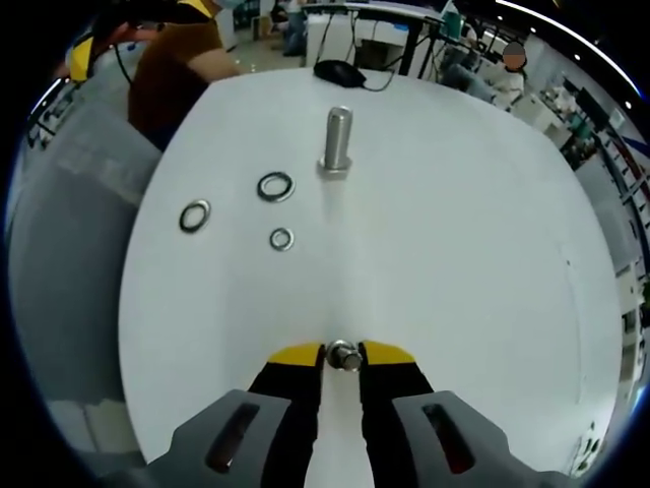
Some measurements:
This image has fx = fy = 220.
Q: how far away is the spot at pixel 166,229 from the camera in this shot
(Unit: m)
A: Around 0.16 meters.
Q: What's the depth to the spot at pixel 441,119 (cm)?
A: Around 28 centimeters.
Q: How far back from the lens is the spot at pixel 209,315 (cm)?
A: Around 14 centimeters.
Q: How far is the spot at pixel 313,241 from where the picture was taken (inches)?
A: Around 7 inches.
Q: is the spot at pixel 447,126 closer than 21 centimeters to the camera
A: No.
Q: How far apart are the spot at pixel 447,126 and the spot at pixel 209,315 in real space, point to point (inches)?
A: Around 16 inches.
